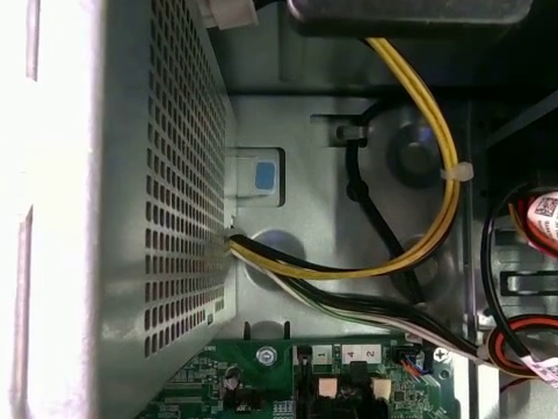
### I want to know how far the surface at [298, 277] is from the camera.
Somewhere near 7.1 inches.

### I want to know how far the surface at [154, 51] is from the camera.
Somewhere near 3.0 inches.

### I want to know how far the surface at [552, 52] is from the camera.
Somewhere near 6.3 inches.

### I want to know how far the surface at [263, 250] is from the camera.
Somewhere near 6.9 inches.

### I want to know how far the surface at [526, 225] is from the camera.
Somewhere near 5.8 inches.

### I want to know how far the surface at [172, 144] is from the camera.
Somewhere near 3.5 inches.

### Tell me the distance from the camera to the surface at [196, 344].
It's roughly 4.3 inches from the lens.

### So how far is the surface at [263, 250] from the surface at [552, 52]?
Around 4.9 inches.

